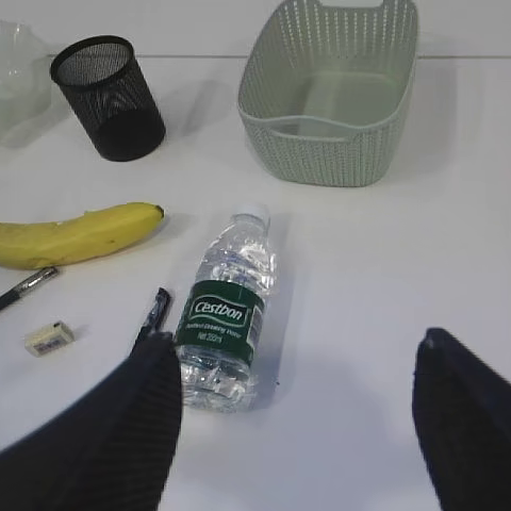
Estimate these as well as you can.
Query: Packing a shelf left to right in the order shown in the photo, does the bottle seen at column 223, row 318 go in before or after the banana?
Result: after
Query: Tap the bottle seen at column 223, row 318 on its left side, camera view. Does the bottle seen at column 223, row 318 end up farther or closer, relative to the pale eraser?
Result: farther
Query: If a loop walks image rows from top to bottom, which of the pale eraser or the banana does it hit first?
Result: the banana
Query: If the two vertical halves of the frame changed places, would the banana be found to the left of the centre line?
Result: no
